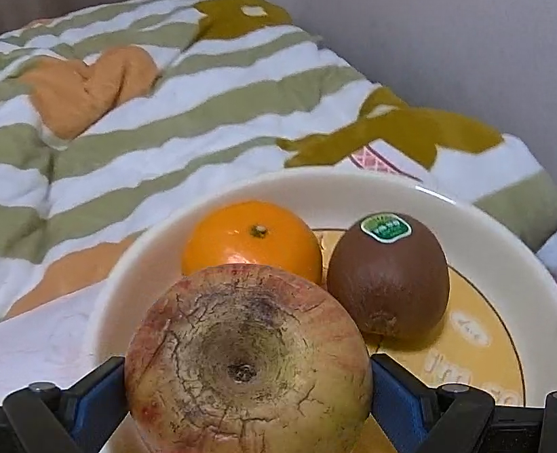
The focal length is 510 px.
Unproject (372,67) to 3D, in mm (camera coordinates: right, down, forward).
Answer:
(188, -317, 969)

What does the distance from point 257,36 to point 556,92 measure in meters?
0.500

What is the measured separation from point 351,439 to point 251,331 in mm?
38

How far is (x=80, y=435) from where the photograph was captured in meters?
0.100

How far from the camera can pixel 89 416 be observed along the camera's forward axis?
0.350 ft

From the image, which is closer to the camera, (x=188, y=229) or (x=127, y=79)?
(x=188, y=229)

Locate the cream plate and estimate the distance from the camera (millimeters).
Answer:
(549,293), 199 millimeters

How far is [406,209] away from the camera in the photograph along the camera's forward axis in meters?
0.248

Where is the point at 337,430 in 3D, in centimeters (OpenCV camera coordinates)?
(1.5, 5.0, 11.8)

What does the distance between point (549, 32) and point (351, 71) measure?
30.6 cm

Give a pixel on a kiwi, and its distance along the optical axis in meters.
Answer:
[387, 274], 0.195 meters

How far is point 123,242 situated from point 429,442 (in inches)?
16.65

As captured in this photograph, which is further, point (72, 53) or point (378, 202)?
point (72, 53)

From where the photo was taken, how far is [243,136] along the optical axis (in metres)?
0.635

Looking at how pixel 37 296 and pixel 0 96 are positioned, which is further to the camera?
pixel 0 96

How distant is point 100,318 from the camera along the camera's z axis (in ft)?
0.609

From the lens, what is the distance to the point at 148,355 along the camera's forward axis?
125 millimetres

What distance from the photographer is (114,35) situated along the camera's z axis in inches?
34.41

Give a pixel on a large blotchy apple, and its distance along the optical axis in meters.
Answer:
(248,382), 0.119 meters

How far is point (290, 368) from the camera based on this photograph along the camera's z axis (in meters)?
0.121
